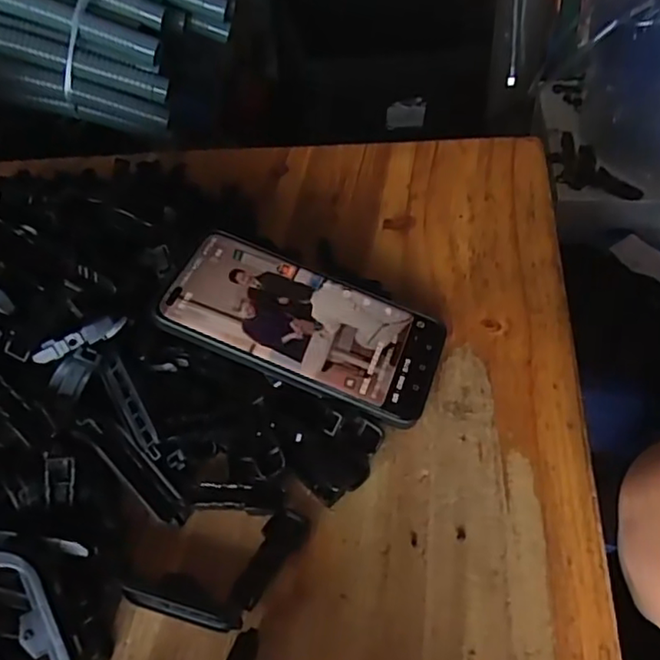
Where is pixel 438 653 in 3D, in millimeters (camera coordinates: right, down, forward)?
(48, 143, 268)

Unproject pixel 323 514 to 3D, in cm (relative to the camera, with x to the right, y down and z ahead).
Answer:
(-0.3, 9.7, 32.0)

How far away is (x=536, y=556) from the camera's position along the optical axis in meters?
0.29

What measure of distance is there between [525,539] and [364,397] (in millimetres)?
110

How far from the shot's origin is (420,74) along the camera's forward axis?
1245 millimetres

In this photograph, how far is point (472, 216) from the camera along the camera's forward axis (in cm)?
46.8

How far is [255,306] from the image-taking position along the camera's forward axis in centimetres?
36.0

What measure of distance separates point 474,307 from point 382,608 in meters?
0.20

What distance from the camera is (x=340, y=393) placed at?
0.34 metres

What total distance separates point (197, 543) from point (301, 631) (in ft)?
0.24

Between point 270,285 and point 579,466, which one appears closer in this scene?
point 579,466

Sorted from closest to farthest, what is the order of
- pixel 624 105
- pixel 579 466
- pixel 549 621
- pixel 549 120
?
pixel 549 621
pixel 579 466
pixel 624 105
pixel 549 120

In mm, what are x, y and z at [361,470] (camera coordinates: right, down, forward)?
(17, 75, 328)

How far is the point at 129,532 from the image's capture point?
1.055 feet

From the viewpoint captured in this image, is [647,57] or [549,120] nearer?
[647,57]

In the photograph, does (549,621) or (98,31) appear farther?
(98,31)

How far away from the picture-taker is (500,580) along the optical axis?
283 mm

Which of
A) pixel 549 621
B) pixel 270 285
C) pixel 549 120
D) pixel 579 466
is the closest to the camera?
pixel 549 621

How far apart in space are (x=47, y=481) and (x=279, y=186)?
1.054 feet

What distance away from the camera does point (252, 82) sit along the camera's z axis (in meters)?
1.49

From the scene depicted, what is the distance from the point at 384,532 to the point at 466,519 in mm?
42

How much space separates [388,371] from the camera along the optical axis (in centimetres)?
35.3

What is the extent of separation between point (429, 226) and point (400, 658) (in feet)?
1.01
